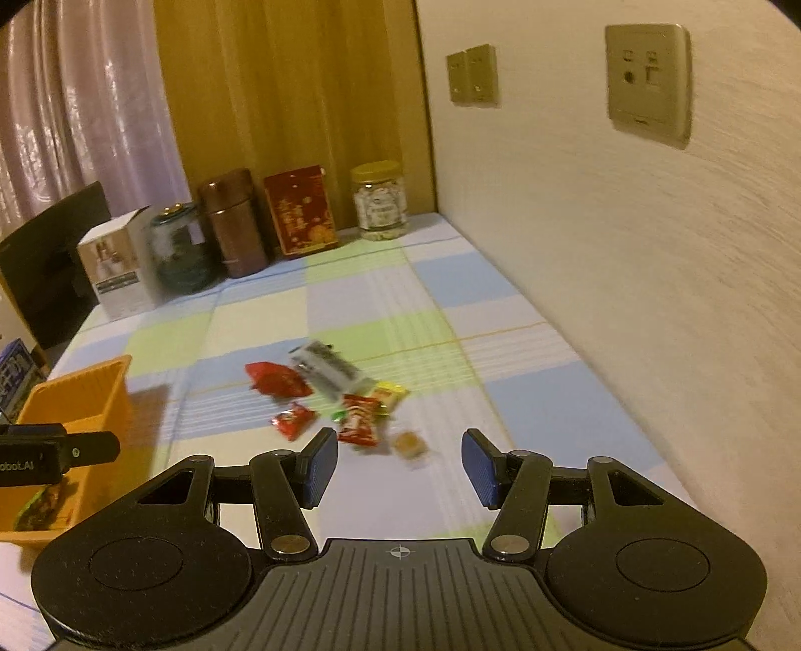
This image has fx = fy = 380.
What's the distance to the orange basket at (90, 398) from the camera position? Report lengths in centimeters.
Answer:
It's 38.6 cm away.
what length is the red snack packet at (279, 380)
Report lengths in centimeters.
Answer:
close to 6.9 cm
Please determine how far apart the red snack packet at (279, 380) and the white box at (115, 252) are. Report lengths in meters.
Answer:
About 0.480 m apart.
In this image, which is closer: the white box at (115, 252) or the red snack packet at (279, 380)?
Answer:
The red snack packet is the nearer one.
